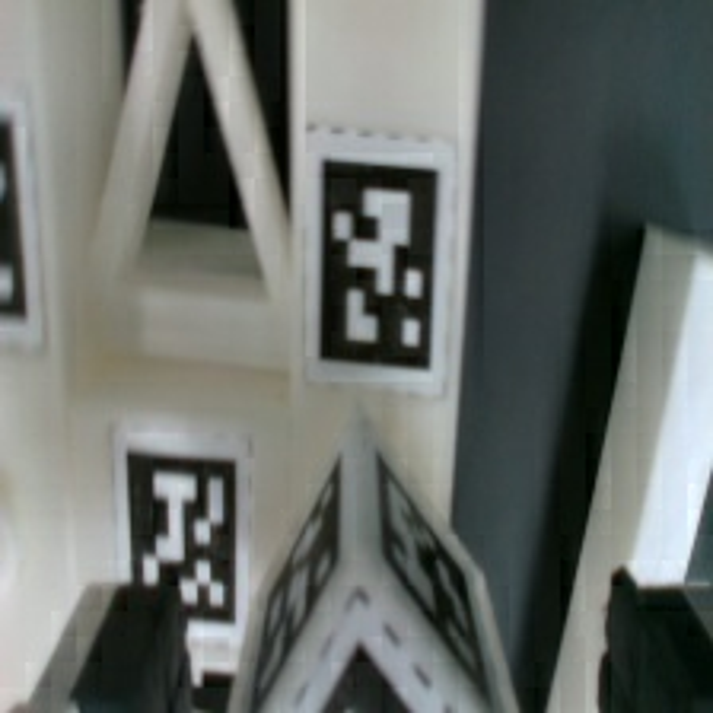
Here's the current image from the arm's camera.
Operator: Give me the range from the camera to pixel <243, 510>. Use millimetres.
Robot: 94 millimetres
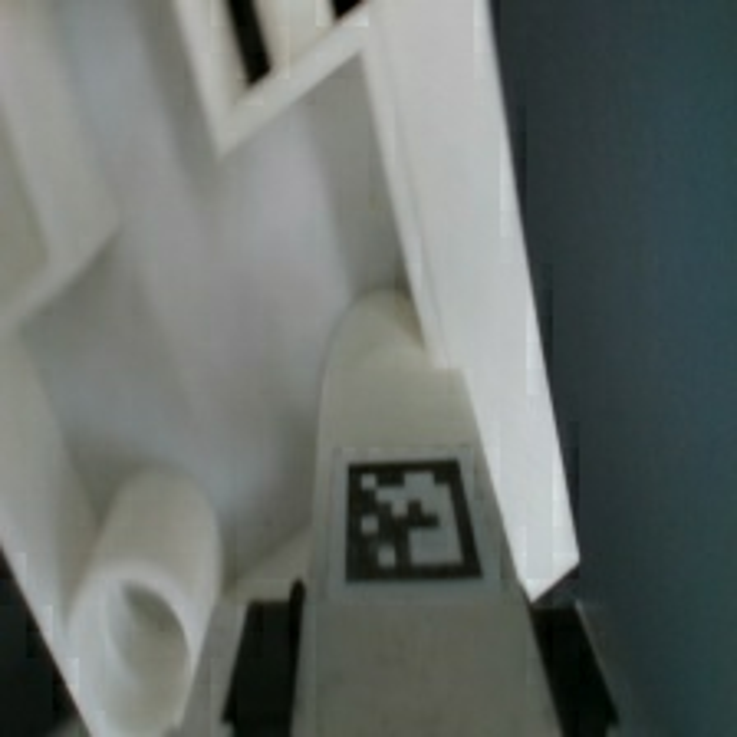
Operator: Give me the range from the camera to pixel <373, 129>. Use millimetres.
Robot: 134 millimetres
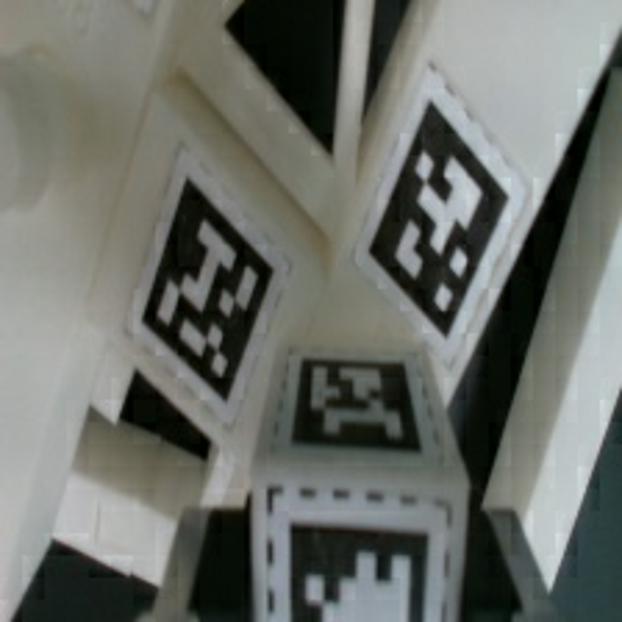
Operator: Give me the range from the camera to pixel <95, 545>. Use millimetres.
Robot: 184 millimetres
